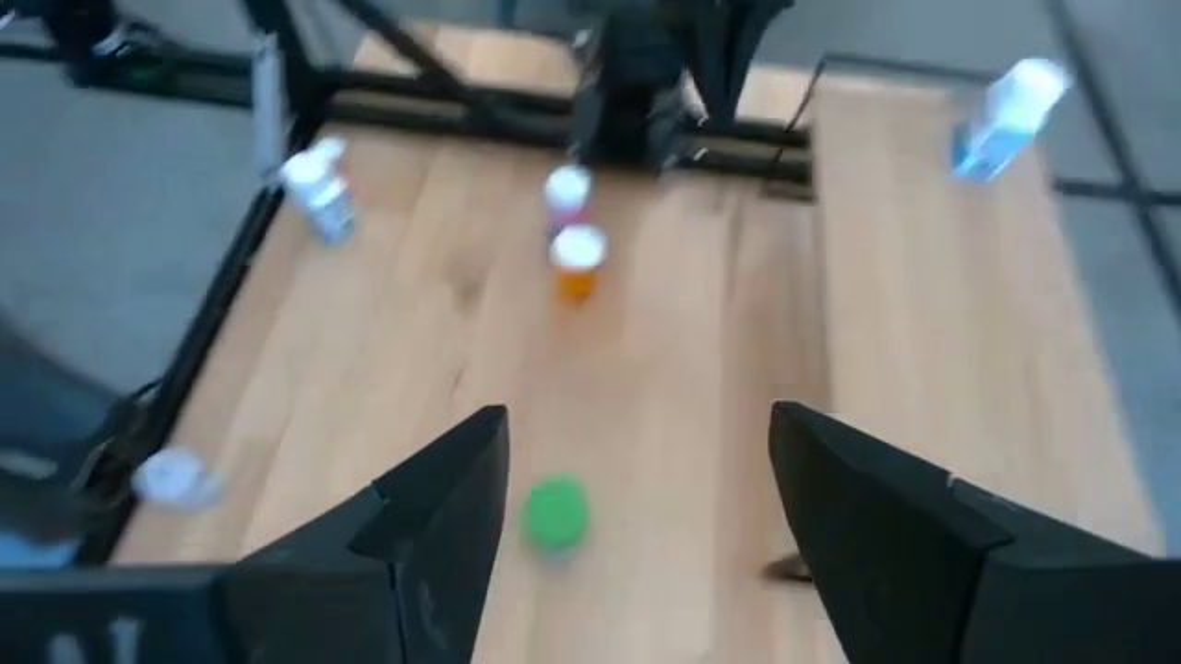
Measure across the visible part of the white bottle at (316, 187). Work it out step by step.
Real size ≈ 9.1 cm
Endpoints: (310, 148), (325, 239)
Apparent size = sqrt((325 - 310)^2 + (239 - 148)^2) = 92 px
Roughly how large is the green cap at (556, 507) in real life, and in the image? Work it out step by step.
Real size ≈ 4.8 cm
Endpoints: (556, 474), (556, 548)
Apparent size = 548 - 474 = 74 px
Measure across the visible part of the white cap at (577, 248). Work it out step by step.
Real size ≈ 5.0 cm
Endpoints: (550, 248), (606, 248)
Apparent size = 606 - 550 = 56 px
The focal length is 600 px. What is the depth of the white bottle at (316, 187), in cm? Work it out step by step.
Depth = focal length * real size / apparent size = 600 * 9.1 / 92 = 59.3 cm
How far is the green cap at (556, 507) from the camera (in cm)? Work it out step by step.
Depth = focal length * real size / apparent size = 600 * 4.8 / 74 = 38.9 cm
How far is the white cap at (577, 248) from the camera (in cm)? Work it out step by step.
Depth = focal length * real size / apparent size = 600 * 5.0 / 56 = 53.6 cm
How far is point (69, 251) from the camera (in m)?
1.484
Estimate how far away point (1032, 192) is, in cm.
49.0
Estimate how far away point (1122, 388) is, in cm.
130.3
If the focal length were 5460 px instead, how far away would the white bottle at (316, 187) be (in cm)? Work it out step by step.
Depth = focal length * real size / apparent size = 5460 * 9.1 / 92 = 540.1 cm
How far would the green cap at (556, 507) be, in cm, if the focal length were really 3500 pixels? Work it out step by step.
Depth = focal length * real size / apparent size = 3500 * 4.8 / 74 = 227.0 cm
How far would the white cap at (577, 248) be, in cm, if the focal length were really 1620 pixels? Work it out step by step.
Depth = focal length * real size / apparent size = 1620 * 5.0 / 56 = 144.6 cm
